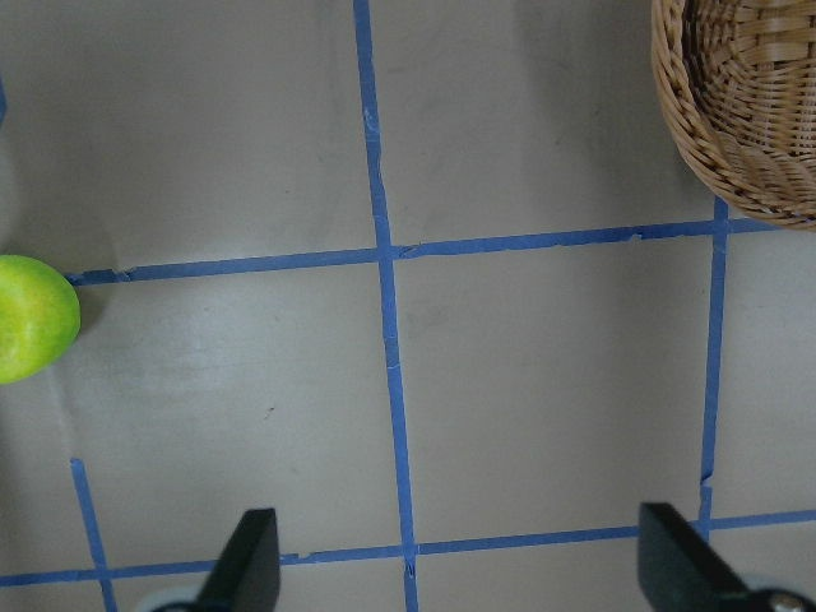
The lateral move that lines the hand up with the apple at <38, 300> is 242 millimeters to the left.
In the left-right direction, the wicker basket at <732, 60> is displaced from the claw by 193 millimeters to the right.
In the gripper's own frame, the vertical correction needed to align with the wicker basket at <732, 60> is 189 millimeters up.
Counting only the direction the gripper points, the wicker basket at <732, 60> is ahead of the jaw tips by 240 millimeters.
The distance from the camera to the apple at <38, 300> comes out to 364 millimeters.
